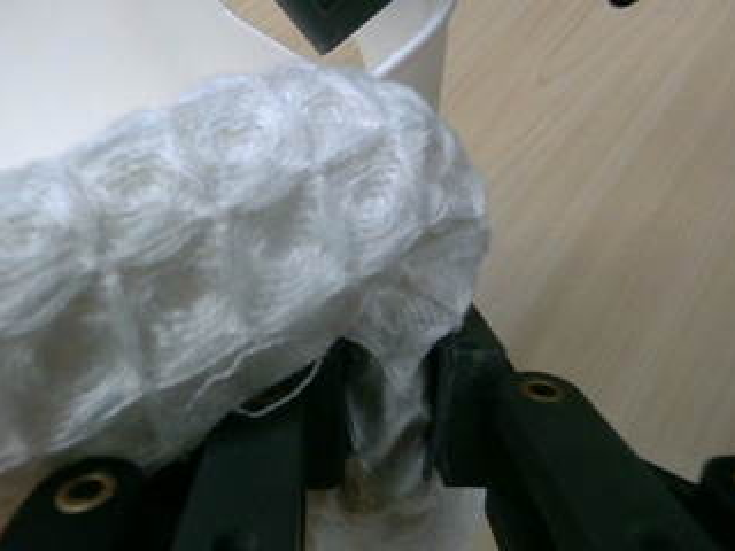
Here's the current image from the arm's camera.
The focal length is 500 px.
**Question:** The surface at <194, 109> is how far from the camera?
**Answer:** That's 64 millimeters.

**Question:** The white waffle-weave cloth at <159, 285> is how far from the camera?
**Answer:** That's 58 millimeters.

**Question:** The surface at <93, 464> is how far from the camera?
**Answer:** That's 58 millimeters.

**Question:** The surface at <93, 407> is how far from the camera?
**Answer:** That's 57 millimeters.

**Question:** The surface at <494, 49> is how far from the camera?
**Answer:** That's 307 millimeters.

